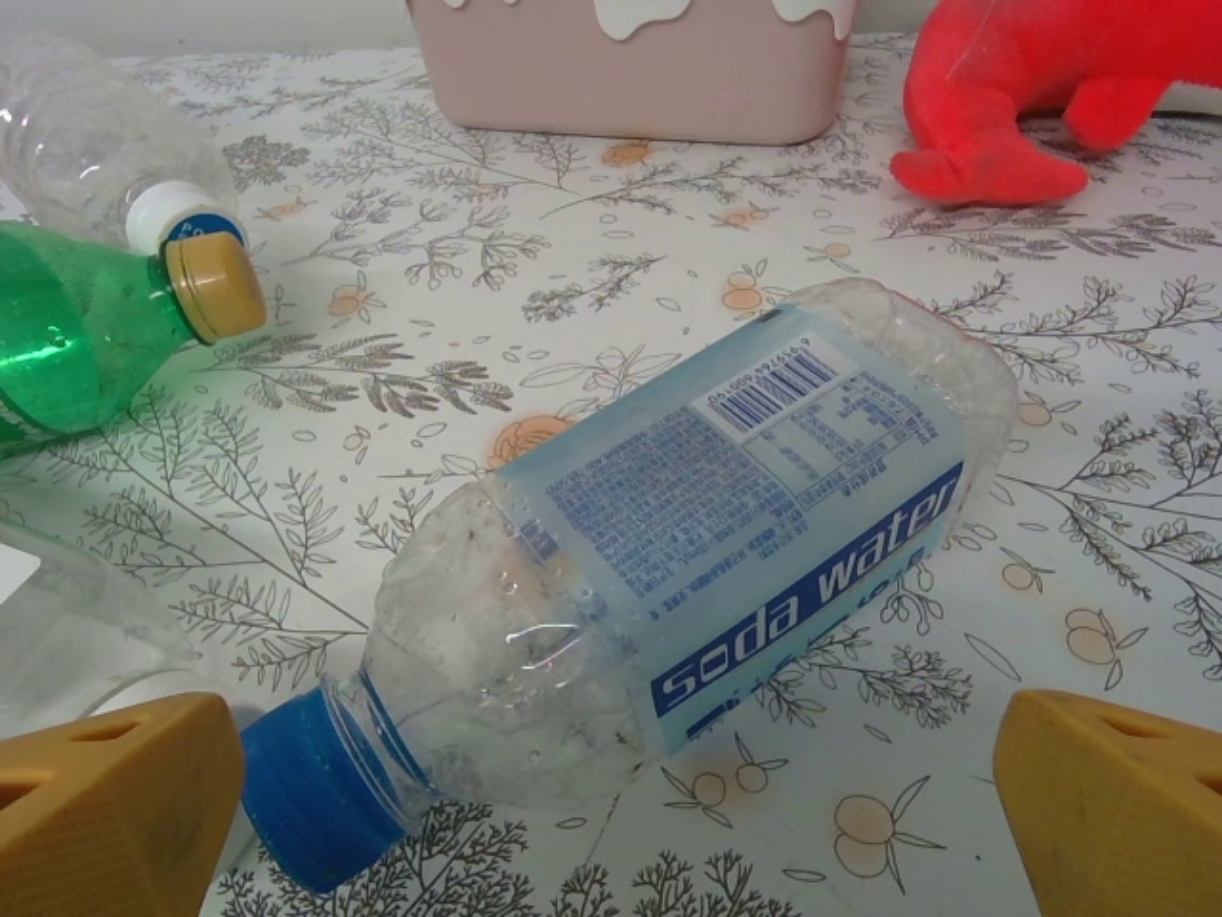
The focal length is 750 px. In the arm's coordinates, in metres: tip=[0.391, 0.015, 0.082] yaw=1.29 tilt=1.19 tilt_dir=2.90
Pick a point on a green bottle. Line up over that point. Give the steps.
Green bottle: at (96, 316)
Going straight down, the gripper lands at: (649, 867)
Gap right in the image ~ -0.147 m
Gap up in the image ~ 0.130 m
Image right, in the arm's axes = (cos(yaw), sin(yaw)) = (cos(1.29), sin(1.29)) = (0.277, 0.961)
Image up, in the arm's axes = (-sin(yaw), cos(yaw)) = (-0.961, 0.277)
Move = gap right * image right + gap up * image up = -0.147 * (0.277, 0.961) + 0.130 * (-0.961, 0.277) = (-0.166, -0.105) m
Goal = tip + move = (0.391, 0.015) + (-0.166, -0.105) = (0.225, -0.090) m
Distance to move = sqrt((-0.166)**2 + (-0.105)**2) = 0.196 m
Already lined up (within 0.02 m)? 0.196 >= 0.02, so no
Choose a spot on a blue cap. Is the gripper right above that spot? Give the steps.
Blue cap: at (316, 812)
Going straight down, the gripper lands at: (649, 867)
Gap right in the image ~ -0.052 m
Gap up in the image ~ 0.001 m
Image right, in the arm's axes = (cos(yaw), sin(yaw)) = (cos(1.29), sin(1.29)) = (0.277, 0.961)
Image up, in the arm's axes = (-sin(yaw), cos(yaw)) = (-0.961, 0.277)
Move = gap right * image right + gap up * image up = -0.052 * (0.277, 0.961) + 0.001 * (-0.961, 0.277) = (-0.015, -0.050) m
Goal = tip + move = (0.391, 0.015) + (-0.015, -0.050) = (0.376, -0.035) m
Distance to move = sqrt((-0.015)**2 + (-0.050)**2) = 0.052 m
Lined up (within 0.02 m)? 0.052 >= 0.02, so no
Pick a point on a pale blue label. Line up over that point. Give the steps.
Pale blue label: at (753, 495)
Going straight down, the gripper lands at: (649, 867)
Gap right in the image ~ 0.024 m
Gap up in the image ~ 0.048 m
Image right, in the arm's axes = (cos(yaw), sin(yaw)) = (cos(1.29), sin(1.29)) = (0.277, 0.961)
Image up, in the arm's axes = (-sin(yaw), cos(yaw)) = (-0.961, 0.277)
Move = gap right * image right + gap up * image up = 0.024 * (0.277, 0.961) + 0.048 * (-0.961, 0.277) = (-0.039, 0.036) m
Goal = tip + move = (0.391, 0.015) + (-0.039, 0.036) = (0.352, 0.051) m
Distance to move = sqrt((-0.039)**2 + 0.036**2) = 0.053 m
Already lined up (within 0.02 m)? 0.053 >= 0.02, so no
